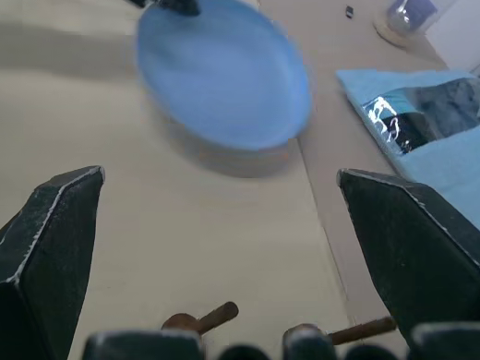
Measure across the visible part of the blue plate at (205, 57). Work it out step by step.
Actual span ≈ 20.0 cm
Endpoints: (144, 12), (301, 128)
Apparent span = √((301 - 144)² + (128 - 12)²) = 195 px
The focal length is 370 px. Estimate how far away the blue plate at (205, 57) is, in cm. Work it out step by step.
Distance from the camera = focal length × actual span / apparent span = 370 × 20.0 / 195 = 37.9 cm
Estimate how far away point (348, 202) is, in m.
0.099
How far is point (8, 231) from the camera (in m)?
0.066
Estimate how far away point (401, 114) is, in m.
0.432
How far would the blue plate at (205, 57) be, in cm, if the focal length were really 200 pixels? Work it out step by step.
Distance from the camera = focal length × actual span / apparent span = 200 × 20.0 / 195 = 20.5 cm
